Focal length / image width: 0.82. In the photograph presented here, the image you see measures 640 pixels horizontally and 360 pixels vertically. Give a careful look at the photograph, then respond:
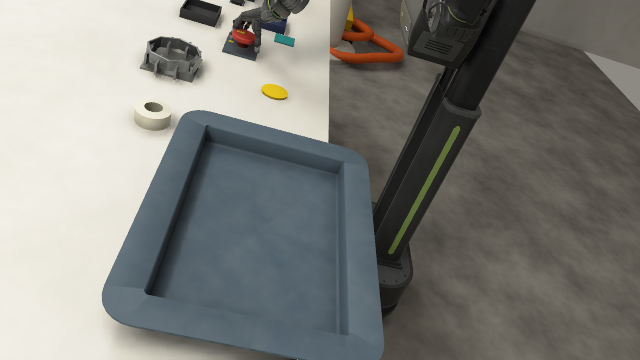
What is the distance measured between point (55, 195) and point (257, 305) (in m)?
0.37

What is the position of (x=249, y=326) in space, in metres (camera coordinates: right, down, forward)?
(-0.092, 0.191, 0.685)

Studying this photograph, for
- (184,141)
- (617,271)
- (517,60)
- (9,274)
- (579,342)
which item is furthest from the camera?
(517,60)

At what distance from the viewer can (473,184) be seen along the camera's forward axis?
2.93 m

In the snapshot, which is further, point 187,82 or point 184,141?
point 187,82

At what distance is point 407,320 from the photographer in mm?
1998

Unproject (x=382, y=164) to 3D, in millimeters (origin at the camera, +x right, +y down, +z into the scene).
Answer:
(334, -83, 2808)

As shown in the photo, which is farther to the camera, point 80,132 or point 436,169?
point 436,169

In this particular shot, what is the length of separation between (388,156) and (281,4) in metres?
1.69

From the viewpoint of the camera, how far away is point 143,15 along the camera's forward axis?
141.1cm

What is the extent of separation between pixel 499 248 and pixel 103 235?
6.954 feet

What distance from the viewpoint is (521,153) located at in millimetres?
3410

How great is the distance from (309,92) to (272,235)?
56.5 centimetres

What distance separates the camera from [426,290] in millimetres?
2156

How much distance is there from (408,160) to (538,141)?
2.31 metres

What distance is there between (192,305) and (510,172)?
281.2 centimetres

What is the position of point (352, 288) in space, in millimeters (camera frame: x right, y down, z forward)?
(49, 163, 791)

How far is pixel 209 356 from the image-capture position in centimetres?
69.1

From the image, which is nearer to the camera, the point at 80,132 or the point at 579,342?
the point at 80,132

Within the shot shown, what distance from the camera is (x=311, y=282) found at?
0.83m

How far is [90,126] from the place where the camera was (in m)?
0.98

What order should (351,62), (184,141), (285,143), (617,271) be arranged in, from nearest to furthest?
(184,141) → (285,143) → (617,271) → (351,62)

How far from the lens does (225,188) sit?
0.94m
